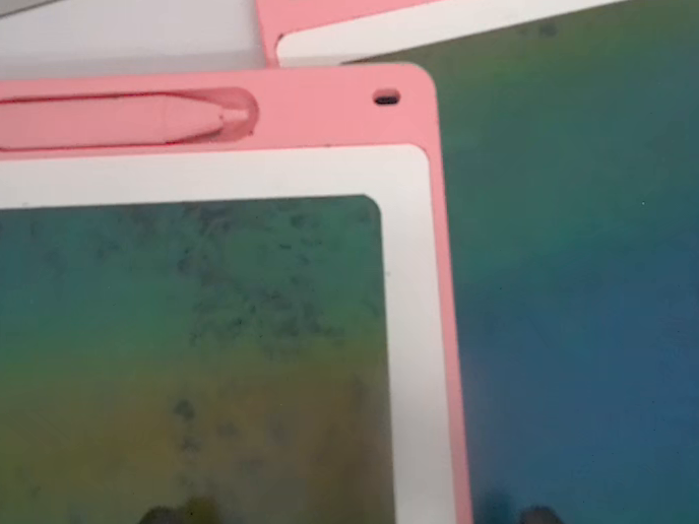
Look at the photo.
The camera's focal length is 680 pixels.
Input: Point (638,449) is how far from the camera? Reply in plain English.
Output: From the look of it, point (638,449) is 112 mm from the camera.
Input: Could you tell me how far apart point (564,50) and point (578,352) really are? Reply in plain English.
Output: Straight-line distance, point (564,50) to point (578,352): 54 mm.
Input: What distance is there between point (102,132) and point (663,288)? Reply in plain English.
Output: Measured point to point, point (102,132) and point (663,288) are 103 mm apart.
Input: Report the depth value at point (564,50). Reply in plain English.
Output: From where the picture was taken, point (564,50) is about 129 mm away.
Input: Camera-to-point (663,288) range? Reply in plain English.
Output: The depth of point (663,288) is 118 mm.
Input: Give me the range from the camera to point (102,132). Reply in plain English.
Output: Point (102,132) sits 124 mm from the camera.
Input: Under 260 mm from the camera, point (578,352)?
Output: Yes.
